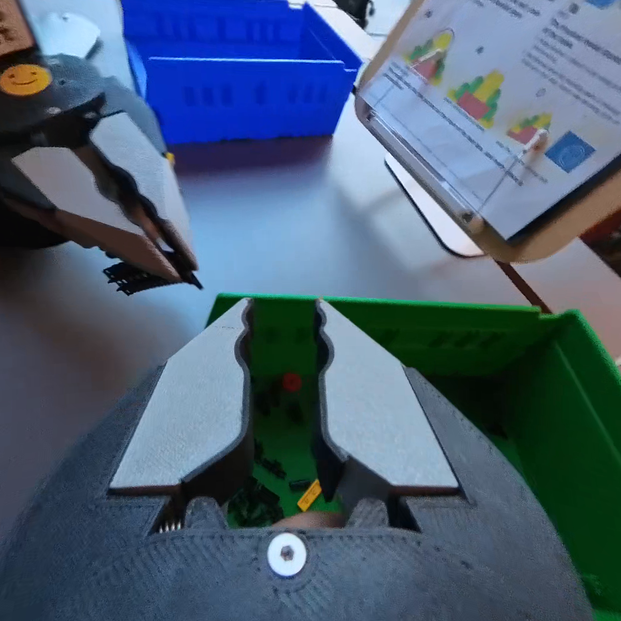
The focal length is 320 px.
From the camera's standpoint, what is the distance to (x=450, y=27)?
0.40 metres

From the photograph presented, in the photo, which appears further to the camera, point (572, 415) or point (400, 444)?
point (572, 415)

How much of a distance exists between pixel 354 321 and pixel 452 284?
0.22m

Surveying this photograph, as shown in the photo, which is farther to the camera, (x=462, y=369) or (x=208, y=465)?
(x=462, y=369)

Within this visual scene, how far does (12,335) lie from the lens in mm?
257

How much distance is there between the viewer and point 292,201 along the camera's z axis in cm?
43.6

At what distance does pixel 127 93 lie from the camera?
188mm

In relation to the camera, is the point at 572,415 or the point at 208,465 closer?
the point at 208,465

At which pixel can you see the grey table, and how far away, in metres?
(275, 219), 0.408 metres

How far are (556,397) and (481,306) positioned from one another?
10.8cm

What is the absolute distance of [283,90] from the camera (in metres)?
0.45

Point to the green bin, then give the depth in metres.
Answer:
[442,323], 0.260 metres

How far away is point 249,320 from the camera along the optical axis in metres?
0.12

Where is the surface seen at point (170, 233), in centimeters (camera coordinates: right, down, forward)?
(-6.9, -3.7, 15.5)

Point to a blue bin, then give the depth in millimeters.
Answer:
[234,74], 411 millimeters

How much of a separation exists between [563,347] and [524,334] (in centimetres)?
2.7

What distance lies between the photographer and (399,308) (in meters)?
0.24

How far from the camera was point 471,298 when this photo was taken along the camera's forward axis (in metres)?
0.41

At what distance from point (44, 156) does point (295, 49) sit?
0.59 meters

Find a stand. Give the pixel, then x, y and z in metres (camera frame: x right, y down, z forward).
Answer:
(524, 95), at (0.208, -0.208, 0.351)

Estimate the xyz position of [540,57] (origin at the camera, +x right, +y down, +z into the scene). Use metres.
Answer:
(0.216, -0.238, 0.344)
